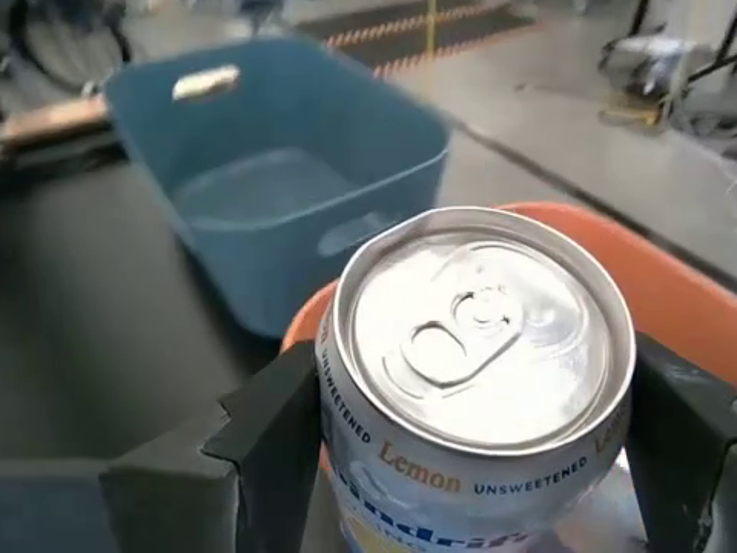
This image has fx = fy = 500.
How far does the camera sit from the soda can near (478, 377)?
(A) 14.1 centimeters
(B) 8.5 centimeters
B

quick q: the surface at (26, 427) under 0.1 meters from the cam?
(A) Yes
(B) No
B

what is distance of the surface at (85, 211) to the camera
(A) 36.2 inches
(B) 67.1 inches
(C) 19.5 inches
C

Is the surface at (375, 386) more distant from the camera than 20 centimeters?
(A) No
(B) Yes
A

